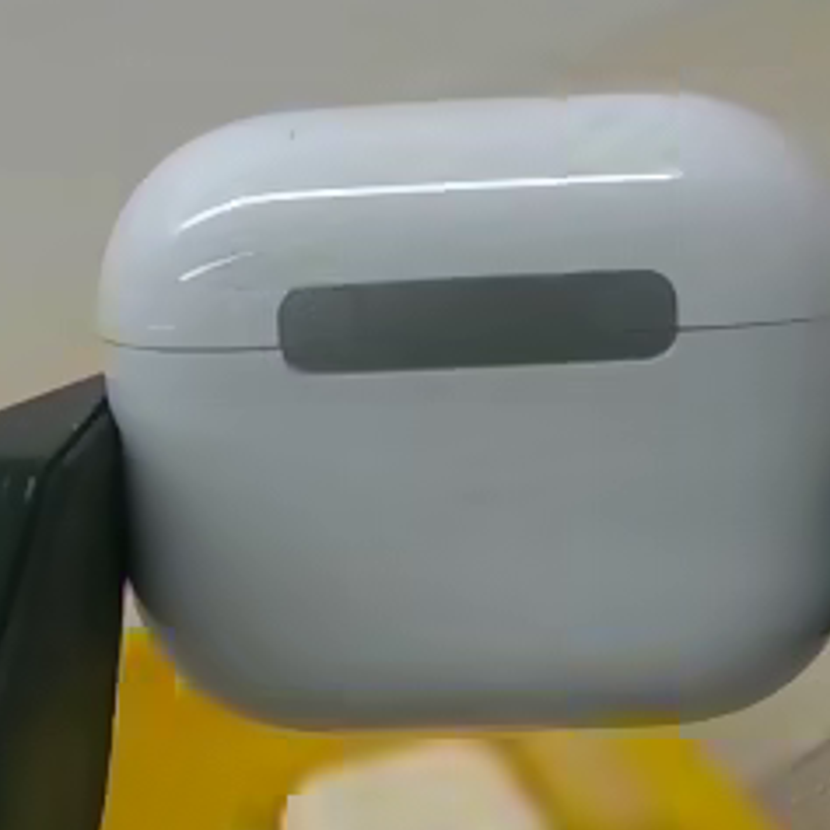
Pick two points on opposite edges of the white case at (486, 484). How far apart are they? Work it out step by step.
Real span ≈ 4.1 cm
Endpoints: (476, 102), (493, 722)
Span in the image = √((493 - 476)² + (722 - 102)²) = 620 px
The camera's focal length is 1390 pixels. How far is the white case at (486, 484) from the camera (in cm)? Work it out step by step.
Distance = focal length × real span / span in the image = 1390 × 4.1 / 620 = 9.2 cm
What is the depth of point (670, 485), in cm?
8.6
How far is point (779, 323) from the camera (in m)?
0.08
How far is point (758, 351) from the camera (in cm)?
8.4
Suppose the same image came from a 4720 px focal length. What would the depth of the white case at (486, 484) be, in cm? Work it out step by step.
Distance = focal length × real span / span in the image = 4720 × 4.1 / 620 = 31.2 cm
